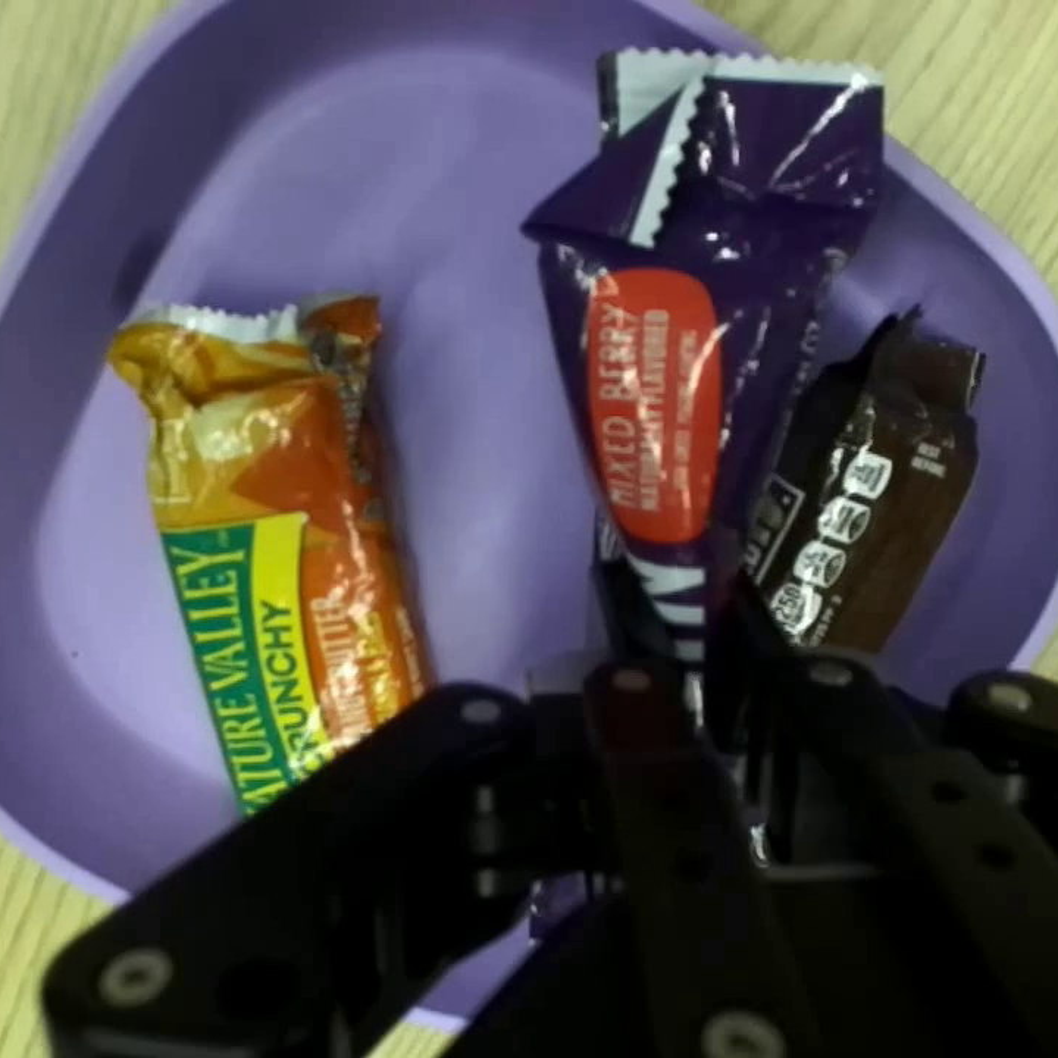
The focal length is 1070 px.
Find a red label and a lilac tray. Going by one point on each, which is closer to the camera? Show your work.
Red label: at (651, 328), depth ~ 13.5 cm
Lilac tray: at (319, 149), depth ~ 18.1 cm
Comparison: 13.5 < 18.1
Answer: red label
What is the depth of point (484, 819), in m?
0.117
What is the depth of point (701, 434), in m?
0.139
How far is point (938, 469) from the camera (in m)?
0.182
